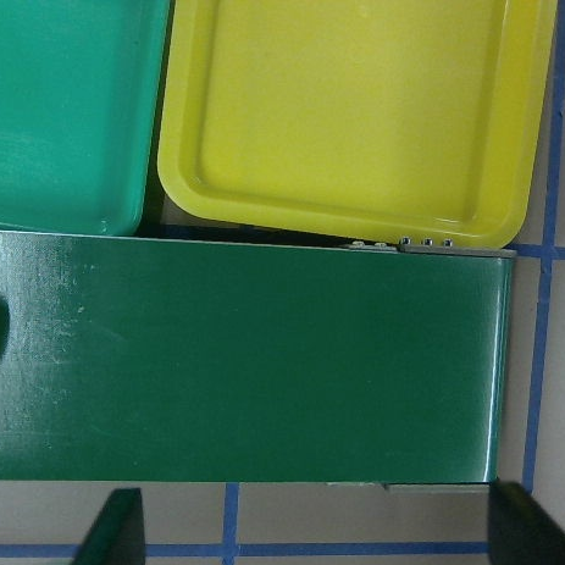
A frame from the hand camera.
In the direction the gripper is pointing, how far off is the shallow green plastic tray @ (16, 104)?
Something like 9.7 in.
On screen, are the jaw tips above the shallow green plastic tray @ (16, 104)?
No.
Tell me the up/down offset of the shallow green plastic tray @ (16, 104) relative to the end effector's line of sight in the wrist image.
Roughly 6.3 in up.
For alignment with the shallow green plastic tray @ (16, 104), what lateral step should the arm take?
7.3 in left, approximately.
